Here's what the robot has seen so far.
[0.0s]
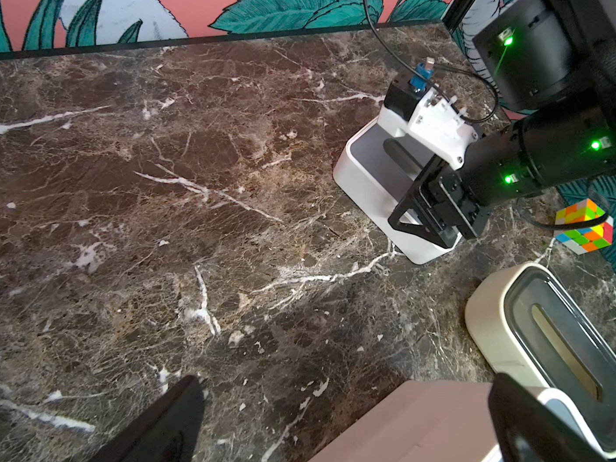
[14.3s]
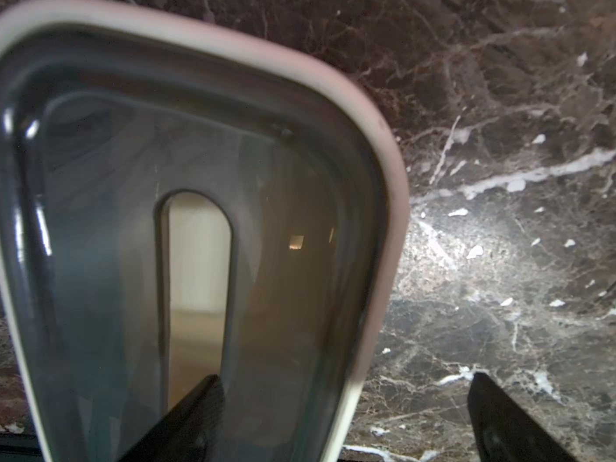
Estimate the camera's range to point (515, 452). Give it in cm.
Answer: 6.7 centimeters
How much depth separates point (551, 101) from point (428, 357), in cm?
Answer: 6.0 centimeters
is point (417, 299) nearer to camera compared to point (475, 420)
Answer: no
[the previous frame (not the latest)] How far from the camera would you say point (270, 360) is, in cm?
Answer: 31.3 centimeters
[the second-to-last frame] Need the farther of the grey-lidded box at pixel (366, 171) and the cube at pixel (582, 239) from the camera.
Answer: the cube
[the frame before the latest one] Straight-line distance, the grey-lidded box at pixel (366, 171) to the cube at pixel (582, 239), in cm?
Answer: 39.7 centimeters
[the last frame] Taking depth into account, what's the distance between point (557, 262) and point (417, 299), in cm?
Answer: 7.2 centimeters
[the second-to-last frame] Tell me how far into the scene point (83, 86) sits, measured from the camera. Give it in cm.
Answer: 37.3 centimeters
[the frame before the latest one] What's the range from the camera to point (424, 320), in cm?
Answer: 36.3 centimeters
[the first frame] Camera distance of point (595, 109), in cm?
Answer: 15.7 centimeters
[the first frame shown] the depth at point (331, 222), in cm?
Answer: 38.2 centimeters
